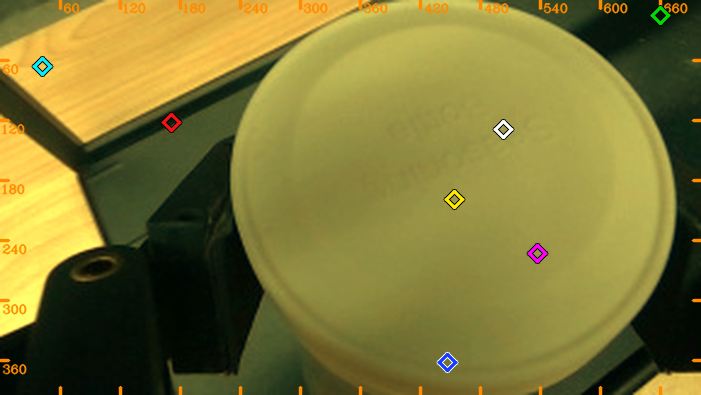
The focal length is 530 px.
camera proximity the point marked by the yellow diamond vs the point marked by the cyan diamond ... The point marked by the yellow diamond
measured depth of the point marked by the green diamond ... 0.27 m
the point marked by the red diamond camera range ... 0.28 m
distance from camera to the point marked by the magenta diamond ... 0.07 m
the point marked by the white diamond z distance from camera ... 0.08 m
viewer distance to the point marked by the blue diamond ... 0.07 m
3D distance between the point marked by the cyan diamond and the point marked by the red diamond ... 0.09 m
